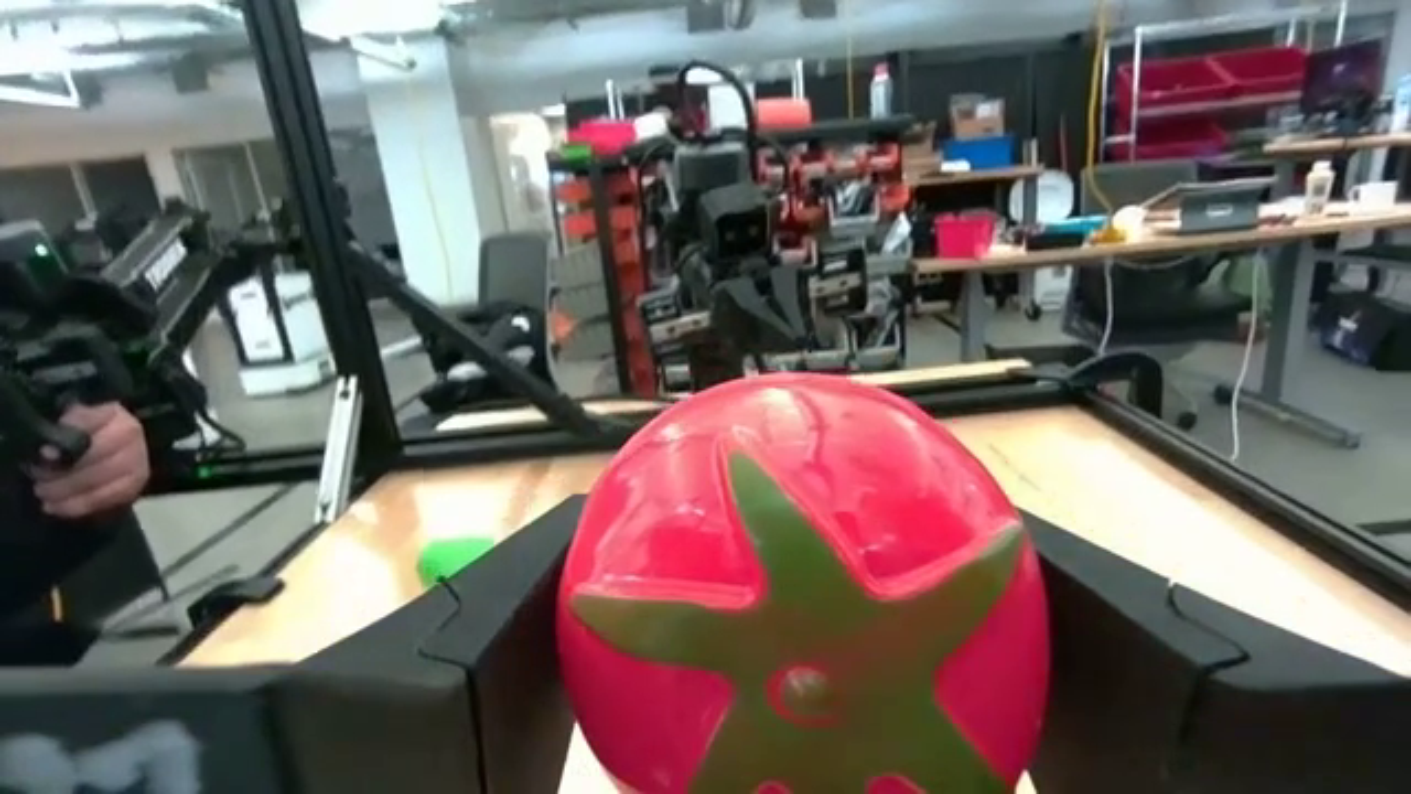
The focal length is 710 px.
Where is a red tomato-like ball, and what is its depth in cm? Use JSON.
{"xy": [799, 589], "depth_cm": 6.5}
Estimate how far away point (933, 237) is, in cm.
228.6
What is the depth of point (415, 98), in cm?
454.5
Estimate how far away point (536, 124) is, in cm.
457.1
